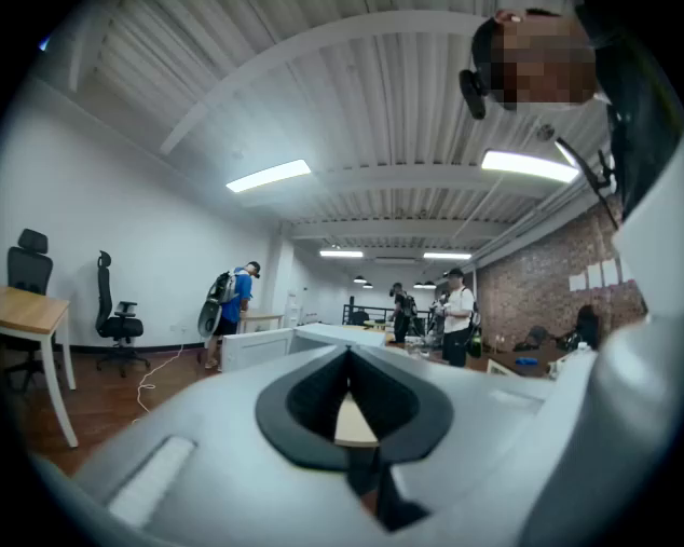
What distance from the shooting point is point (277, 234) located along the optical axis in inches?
148.57

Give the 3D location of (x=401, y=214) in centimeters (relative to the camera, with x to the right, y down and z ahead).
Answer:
(119.9, -118.7, 303.2)

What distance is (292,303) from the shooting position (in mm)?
4265

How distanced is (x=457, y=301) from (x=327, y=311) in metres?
4.560

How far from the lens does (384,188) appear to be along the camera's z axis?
6.420ft

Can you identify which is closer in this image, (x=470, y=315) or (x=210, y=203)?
(x=470, y=315)

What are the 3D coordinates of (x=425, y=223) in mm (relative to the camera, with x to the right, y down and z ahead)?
(1718, -1015, 3042)

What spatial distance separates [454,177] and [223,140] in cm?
301.3

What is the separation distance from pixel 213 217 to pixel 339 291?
4.613m

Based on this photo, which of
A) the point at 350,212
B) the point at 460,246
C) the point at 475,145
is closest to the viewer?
the point at 475,145

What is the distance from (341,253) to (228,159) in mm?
3182

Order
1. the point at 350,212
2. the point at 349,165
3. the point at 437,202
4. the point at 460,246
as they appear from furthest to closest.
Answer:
the point at 460,246, the point at 350,212, the point at 437,202, the point at 349,165

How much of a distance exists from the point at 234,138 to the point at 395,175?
2144 millimetres

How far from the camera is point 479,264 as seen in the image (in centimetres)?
393.4

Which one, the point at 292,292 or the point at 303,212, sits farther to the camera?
the point at 292,292

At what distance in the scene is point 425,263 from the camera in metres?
4.627

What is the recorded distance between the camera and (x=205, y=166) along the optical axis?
1.866m

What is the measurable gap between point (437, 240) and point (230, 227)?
4.842 m

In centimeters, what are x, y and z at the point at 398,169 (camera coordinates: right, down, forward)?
(72.7, -133.0, 181.0)

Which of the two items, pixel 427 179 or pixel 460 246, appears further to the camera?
pixel 460 246

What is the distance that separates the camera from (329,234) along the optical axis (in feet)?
11.930

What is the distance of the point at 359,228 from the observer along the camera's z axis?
11.413ft

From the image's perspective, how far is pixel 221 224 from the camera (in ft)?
7.909
